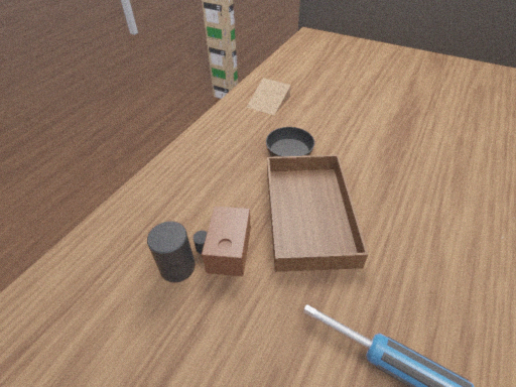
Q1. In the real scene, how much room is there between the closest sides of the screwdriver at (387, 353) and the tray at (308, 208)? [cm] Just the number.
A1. 4

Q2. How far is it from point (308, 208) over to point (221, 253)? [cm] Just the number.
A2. 13

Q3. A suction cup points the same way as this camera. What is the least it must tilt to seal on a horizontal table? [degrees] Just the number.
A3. 43

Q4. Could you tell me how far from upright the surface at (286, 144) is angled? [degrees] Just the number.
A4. 89

